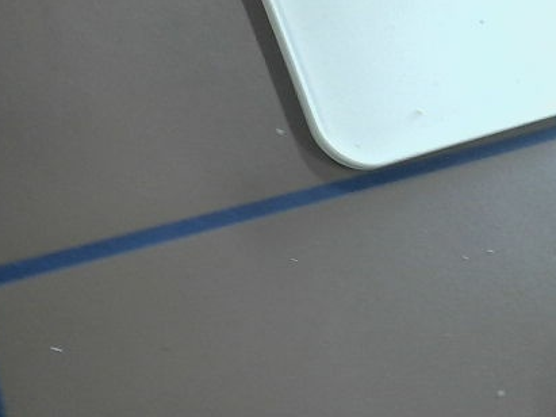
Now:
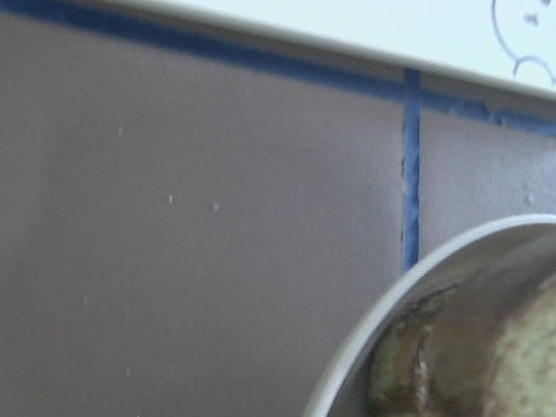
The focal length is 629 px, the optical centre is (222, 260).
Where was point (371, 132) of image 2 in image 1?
[554, 164]
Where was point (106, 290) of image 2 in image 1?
[460, 327]
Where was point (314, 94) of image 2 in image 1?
[513, 157]
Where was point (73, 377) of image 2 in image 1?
[466, 382]
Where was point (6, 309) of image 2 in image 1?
[419, 358]
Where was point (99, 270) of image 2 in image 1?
[451, 316]
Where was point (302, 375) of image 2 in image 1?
out of view
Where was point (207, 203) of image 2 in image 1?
[487, 253]
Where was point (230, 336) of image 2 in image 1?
[533, 326]
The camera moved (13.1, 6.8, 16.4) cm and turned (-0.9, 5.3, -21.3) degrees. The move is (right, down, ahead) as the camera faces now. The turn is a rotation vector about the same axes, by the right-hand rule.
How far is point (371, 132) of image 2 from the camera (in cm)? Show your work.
In image 1: (554, 164)
Lens distortion: small
Corrected for the turn = (554, 164) rotated by (0.9, -5.3, 21.3) degrees = (497, 270)
Shift in y = 270 − 132 = 138 px
Pixels from centre = 270 − 260 = 10 px
Depth = (focal length × move down − pixels from centre × move ahead) / shift = (629 × 6.8 − 10 × 16.4) / 138 = (4277.2 − 164) / 138 = 4113.2 / 138 = 29.8 cm
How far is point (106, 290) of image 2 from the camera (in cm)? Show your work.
In image 1: (460, 327)
Lens distortion: small
Corrected for the turn = (460, 327) rotated by (0.9, -5.3, 21.3) degrees = (359, 384)
Shift in x = 359 − 106 = 253 px
Pixels from centre = 359 − 222 = 137 px
Depth = (focal length × move right − pixels from centre × move ahead) / shift = (629 × 13.1 − 137 × 16.4) / 253 = (8239.9 − 2246.8) / 253 = 5993.1 / 253 = 23.7 cm
